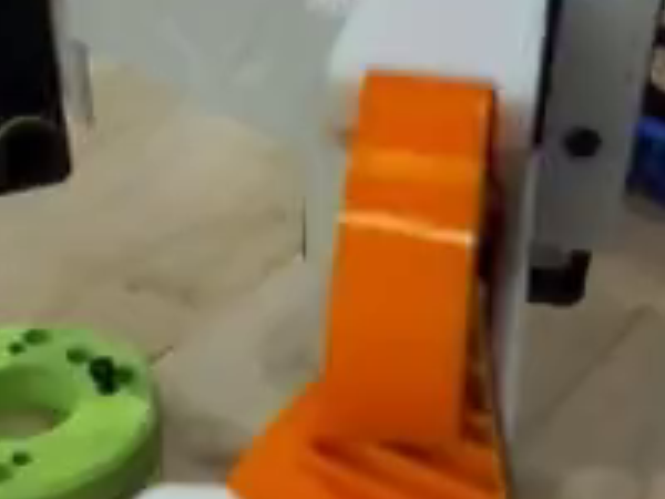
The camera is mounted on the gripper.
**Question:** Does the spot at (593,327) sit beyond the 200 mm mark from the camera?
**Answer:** Yes.

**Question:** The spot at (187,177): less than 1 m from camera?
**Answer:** Yes.

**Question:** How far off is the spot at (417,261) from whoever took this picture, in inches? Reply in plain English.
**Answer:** The spot at (417,261) lies at roughly 6.2 in from the camera.

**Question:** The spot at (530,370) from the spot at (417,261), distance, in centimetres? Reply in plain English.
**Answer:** Going straight from the spot at (530,370) to the spot at (417,261) covers 30.3 cm.

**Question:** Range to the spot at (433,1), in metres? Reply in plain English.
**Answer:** The camera sees the spot at (433,1) at a depth of 0.204 m.

